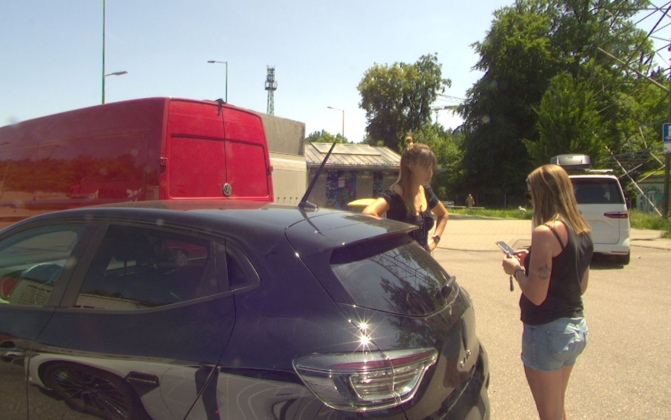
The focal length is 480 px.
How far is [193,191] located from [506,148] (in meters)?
52.0

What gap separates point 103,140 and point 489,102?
48481mm

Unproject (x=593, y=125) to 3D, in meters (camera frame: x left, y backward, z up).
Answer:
(-16.46, -31.42, 5.20)

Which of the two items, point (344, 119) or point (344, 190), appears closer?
point (344, 190)

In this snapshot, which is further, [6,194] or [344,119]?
[344,119]

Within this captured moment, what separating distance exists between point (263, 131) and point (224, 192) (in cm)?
108

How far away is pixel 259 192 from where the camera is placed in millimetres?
5962

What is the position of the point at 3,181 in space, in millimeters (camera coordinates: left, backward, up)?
(4856, -6675, 400)

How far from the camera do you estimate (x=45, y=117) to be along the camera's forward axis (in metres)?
6.14

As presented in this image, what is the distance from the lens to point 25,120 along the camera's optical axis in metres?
6.45

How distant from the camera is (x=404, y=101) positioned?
6581 centimetres

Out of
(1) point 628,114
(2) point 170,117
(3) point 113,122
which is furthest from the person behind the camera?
(1) point 628,114

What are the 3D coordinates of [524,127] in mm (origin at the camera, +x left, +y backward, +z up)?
(-20334, -52738, 8628)

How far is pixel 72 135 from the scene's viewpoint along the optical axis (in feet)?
18.7

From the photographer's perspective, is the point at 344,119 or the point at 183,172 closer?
the point at 183,172

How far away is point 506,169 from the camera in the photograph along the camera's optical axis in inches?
2003

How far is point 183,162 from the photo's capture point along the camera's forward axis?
16.3ft

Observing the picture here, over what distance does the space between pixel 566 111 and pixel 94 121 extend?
1270 inches

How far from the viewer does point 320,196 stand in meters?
29.1

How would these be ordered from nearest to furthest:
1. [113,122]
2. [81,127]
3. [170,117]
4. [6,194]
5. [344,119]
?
[170,117] < [113,122] < [81,127] < [6,194] < [344,119]

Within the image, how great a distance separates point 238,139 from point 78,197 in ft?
6.58

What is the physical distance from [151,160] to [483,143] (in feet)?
163

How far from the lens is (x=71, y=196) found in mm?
5579
